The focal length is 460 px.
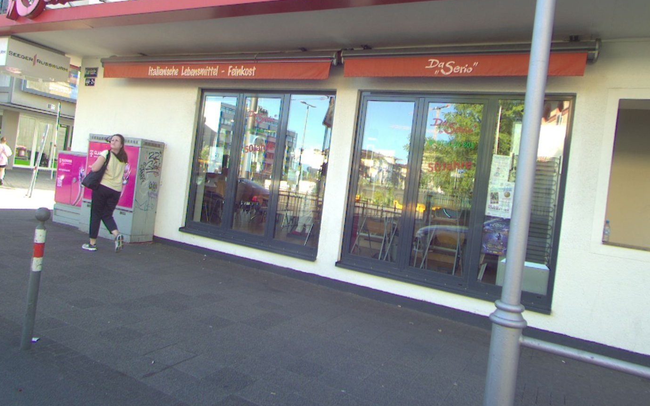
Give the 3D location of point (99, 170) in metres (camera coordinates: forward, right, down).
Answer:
(6.59, -3.25, -0.45)

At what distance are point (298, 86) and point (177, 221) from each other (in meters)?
3.13

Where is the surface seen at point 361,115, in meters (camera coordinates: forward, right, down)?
(6.42, 0.51, -1.18)

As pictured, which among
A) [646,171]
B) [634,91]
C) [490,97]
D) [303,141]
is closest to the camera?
[634,91]

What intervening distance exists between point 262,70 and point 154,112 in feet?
8.98

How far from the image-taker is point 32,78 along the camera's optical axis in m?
8.97

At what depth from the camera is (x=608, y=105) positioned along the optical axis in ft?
16.5

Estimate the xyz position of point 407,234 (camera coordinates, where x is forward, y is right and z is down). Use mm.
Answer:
(6078, 1077, 396)

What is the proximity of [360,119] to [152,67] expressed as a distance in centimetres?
389

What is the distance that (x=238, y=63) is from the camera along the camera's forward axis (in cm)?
692

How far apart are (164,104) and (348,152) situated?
149 inches

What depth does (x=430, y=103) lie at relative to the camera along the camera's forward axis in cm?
599

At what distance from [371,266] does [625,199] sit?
3.75 m

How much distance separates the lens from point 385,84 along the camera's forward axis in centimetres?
619

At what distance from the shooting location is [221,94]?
759 centimetres

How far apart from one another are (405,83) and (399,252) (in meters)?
2.42

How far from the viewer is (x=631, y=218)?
6609 millimetres

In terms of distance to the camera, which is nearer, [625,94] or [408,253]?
[625,94]

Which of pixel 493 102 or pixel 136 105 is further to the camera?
pixel 136 105

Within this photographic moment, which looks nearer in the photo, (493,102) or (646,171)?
(493,102)

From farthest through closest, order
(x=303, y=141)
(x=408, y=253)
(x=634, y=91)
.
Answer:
(x=303, y=141), (x=408, y=253), (x=634, y=91)

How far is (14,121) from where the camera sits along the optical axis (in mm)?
24039

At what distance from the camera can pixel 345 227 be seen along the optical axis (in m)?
6.51
